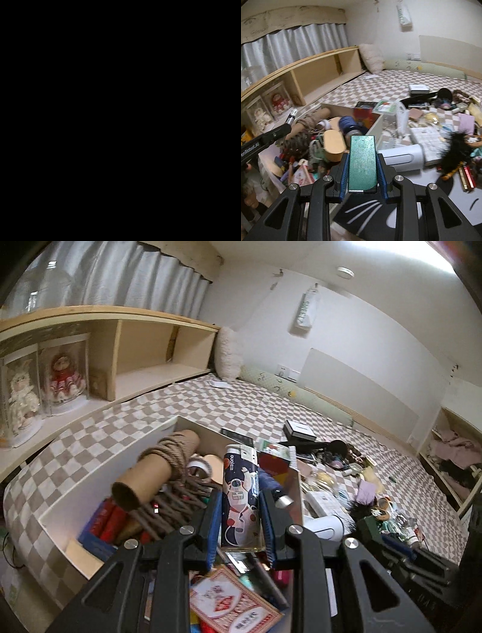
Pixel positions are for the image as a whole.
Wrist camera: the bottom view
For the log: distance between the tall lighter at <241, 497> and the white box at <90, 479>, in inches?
Roughly 6.8 in.
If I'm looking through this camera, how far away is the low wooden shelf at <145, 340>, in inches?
Roughly 28.8 in.
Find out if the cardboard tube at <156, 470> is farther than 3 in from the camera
Yes.
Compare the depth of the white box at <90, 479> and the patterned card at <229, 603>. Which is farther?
The white box.
